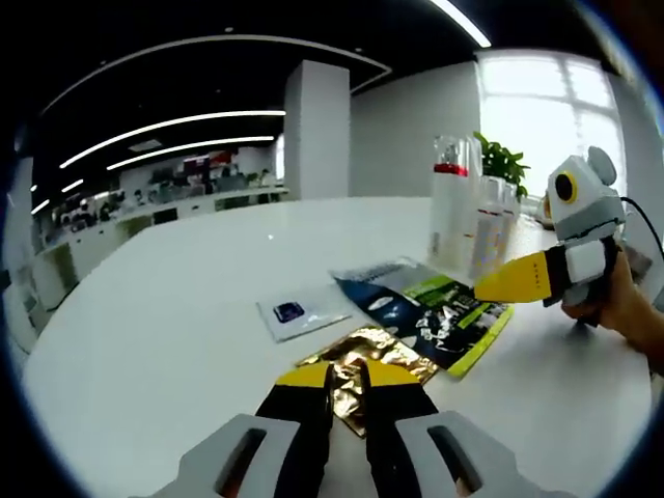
which of the dark sachet at (431, 311) and the gold foil packet at (355, 346) does the camera see from farther away
dark sachet
Estimate the camera's range to the bottles at (467, 213). Measure in m.
0.232
Let me check the distance from the bottles at (467, 213) to the dark sachet at (431, 311). Measure in m.
0.142
What distance separates the surface at (396, 84) from the camera, in m?
2.385
